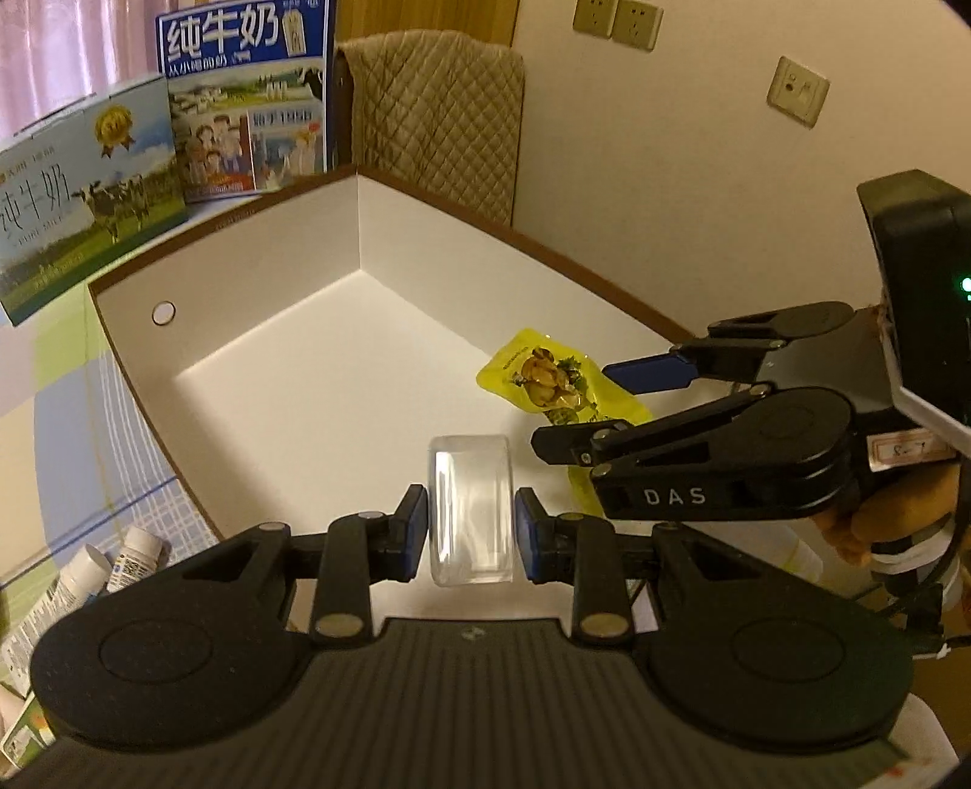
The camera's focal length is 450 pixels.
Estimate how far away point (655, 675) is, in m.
0.05
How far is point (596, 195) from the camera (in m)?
0.81
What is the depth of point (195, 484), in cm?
25.8
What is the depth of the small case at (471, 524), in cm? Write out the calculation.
True span ~ 4.6 cm
Edge pixels: (467, 435), (474, 584)
Apparent span = sqrt((474 - 467)**2 + (584 - 435)**2) = 149 px
Depth = focal length * true span / apparent span = 450 * 4.6 / 149 = 13.9 cm
